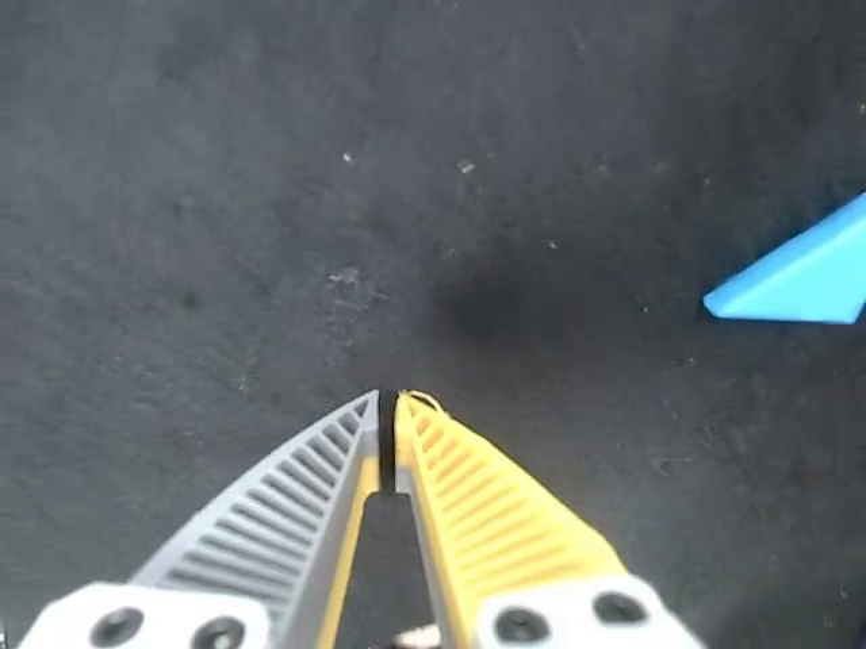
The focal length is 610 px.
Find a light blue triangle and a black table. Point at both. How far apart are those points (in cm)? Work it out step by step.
Light blue triangle: pixel (799, 271), depth ~ 13.5 cm
Black table: pixel (272, 162), depth ~ 12.8 cm
Difference across the image ~ 11.5 cm
Depth difference = 13.5 - 12.8 = 0.7 cm
Total distance = sqrt(difference across the image**2 + depth difference**2) = sqrt(11.5**2 + 0.7**2) = 11.5 cm
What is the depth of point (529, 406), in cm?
15.9
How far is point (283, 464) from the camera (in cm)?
10.5
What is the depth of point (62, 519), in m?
0.17
